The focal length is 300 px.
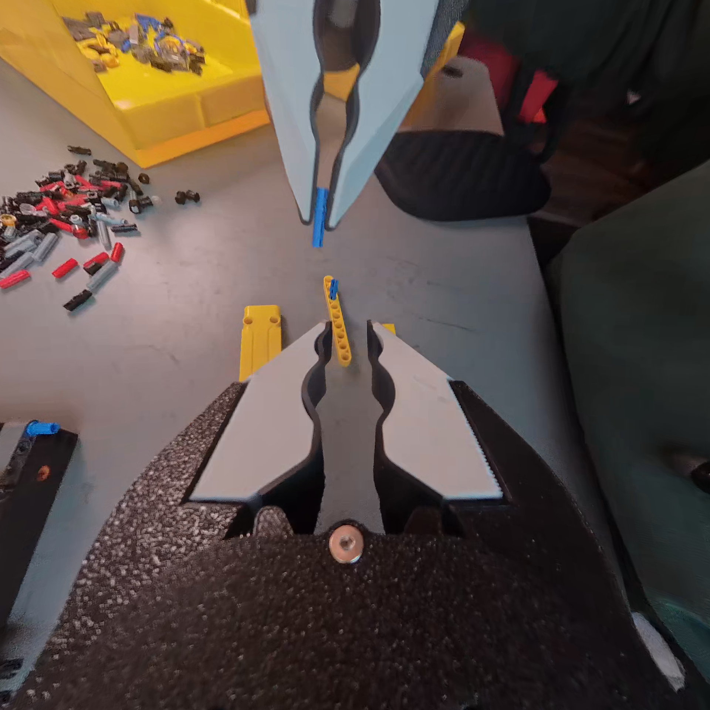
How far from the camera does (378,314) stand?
0.219 metres

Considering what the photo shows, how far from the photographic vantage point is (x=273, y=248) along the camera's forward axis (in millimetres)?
235

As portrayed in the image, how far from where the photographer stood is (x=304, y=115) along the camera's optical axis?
10.9cm

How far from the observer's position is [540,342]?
22.8 cm

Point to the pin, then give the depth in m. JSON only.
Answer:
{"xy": [318, 217], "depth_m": 0.128}

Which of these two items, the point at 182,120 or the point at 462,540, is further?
the point at 182,120

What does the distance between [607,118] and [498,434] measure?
129.26 inches

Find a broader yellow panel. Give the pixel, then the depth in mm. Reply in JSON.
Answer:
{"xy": [260, 338], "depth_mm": 187}

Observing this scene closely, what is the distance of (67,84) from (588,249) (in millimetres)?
412

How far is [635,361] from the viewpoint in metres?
0.161

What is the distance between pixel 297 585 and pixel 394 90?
0.152 m

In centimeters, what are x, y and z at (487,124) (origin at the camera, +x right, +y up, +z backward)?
(17.5, 30.3, -39.2)

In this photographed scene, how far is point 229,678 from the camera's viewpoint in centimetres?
3.8

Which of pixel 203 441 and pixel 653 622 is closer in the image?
pixel 203 441

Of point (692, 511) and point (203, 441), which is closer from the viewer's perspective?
point (203, 441)

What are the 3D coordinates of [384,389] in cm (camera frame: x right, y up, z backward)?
(1.0, -1.2, -10.4)

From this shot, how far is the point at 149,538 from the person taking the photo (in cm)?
5.6

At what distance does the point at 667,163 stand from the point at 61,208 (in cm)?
234.8

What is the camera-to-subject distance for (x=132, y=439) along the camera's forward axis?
0.511ft
